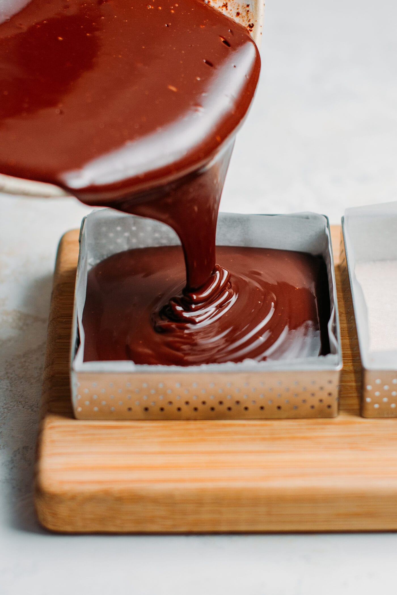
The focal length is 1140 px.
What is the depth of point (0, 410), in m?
0.381
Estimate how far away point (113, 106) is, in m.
0.322
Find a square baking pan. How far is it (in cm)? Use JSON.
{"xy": [203, 380], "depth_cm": 34.5}
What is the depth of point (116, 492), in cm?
33.2
